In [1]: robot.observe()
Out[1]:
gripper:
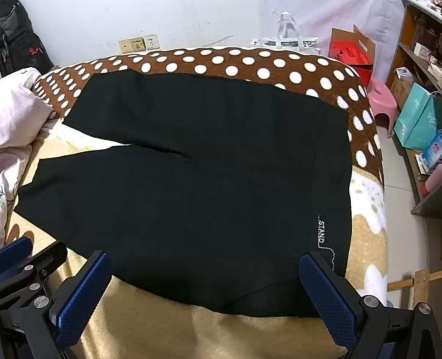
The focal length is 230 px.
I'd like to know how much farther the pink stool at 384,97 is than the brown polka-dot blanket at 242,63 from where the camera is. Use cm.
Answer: 38.3 cm
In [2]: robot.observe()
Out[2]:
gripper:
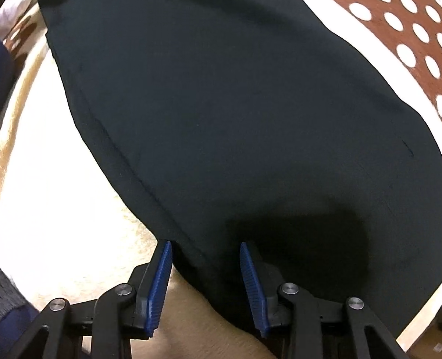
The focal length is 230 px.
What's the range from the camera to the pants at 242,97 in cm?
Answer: 13.4 cm
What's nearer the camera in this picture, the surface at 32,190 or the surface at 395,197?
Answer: the surface at 395,197
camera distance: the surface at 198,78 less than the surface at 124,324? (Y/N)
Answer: N
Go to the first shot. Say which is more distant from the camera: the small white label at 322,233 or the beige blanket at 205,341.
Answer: the small white label
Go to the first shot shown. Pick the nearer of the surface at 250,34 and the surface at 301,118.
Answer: the surface at 301,118
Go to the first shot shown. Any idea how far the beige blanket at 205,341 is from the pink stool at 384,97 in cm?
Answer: 115.6 cm
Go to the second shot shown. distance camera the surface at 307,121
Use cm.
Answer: 12.9 cm
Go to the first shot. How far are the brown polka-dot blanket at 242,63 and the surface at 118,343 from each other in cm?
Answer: 53.4 cm
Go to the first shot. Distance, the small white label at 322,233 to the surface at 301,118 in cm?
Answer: 19.6 cm
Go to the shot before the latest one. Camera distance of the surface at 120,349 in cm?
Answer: 20.9 cm
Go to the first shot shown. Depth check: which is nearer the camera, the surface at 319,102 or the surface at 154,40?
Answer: the surface at 319,102
